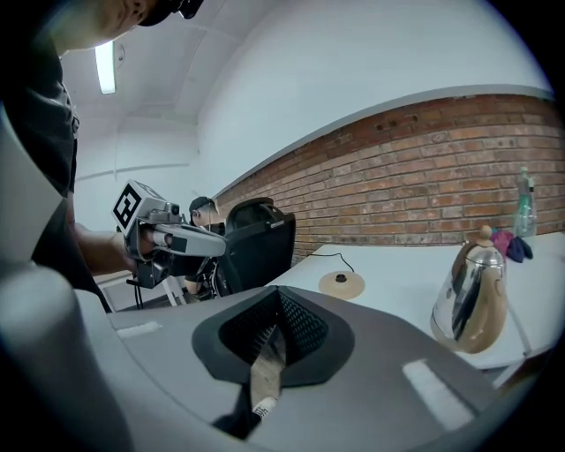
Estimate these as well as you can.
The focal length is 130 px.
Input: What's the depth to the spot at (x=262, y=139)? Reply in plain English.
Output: The camera sees the spot at (x=262, y=139) at a depth of 0.940 meters.
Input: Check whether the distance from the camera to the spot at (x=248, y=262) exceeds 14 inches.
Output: yes
